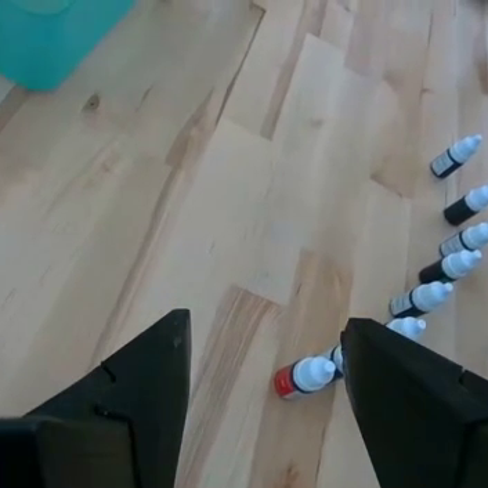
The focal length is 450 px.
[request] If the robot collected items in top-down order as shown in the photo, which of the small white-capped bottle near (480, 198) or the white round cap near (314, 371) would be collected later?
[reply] the white round cap
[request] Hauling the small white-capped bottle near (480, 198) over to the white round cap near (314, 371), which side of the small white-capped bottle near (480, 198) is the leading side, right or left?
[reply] left
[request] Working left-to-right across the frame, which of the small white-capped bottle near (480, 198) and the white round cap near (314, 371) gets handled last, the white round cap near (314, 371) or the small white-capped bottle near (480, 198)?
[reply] the small white-capped bottle
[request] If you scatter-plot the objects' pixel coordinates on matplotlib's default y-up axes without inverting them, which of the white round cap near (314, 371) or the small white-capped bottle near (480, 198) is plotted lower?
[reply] the small white-capped bottle
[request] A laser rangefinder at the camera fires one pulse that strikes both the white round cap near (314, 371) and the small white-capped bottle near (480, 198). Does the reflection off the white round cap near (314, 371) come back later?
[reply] no
